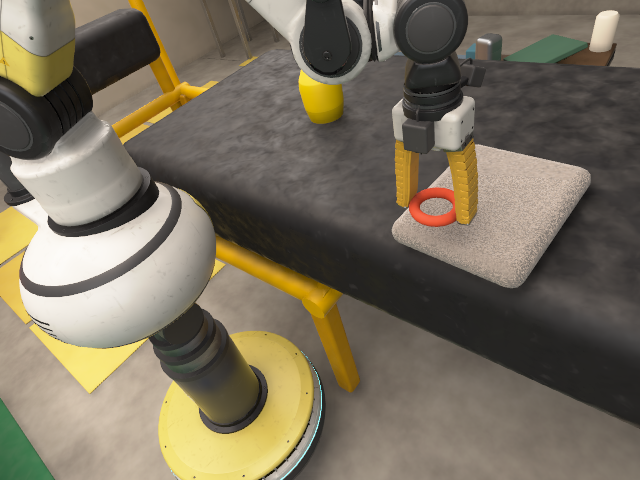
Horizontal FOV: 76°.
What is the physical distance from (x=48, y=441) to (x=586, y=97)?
194.7 centimetres

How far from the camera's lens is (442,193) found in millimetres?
608

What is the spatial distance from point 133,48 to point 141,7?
1.747 m

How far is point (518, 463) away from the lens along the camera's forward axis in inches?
43.95

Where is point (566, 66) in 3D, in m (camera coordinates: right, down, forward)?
(0.598, -0.421, 1.001)

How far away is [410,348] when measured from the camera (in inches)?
56.25

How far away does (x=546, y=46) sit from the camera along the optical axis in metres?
1.729

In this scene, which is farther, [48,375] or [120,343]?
[48,375]

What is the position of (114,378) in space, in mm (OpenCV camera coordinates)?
(-803, 541, 1612)

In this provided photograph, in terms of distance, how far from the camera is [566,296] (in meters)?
0.569

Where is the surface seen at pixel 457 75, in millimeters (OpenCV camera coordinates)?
(144, -172, 433)

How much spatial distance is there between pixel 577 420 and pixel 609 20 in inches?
56.39

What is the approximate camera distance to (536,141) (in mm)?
818

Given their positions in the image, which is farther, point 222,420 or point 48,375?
point 48,375

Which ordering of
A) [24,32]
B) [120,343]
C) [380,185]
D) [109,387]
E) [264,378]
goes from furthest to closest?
[109,387] > [264,378] > [380,185] > [120,343] > [24,32]

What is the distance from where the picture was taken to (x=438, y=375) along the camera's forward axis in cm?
133.9

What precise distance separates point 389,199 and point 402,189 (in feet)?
0.646

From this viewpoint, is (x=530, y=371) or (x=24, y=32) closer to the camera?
(x=24, y=32)

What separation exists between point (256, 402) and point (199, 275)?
1.777ft

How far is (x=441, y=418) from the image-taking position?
1242 mm

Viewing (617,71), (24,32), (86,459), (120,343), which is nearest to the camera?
(24,32)

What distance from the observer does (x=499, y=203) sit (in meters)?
0.653

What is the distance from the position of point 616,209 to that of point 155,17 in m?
4.329
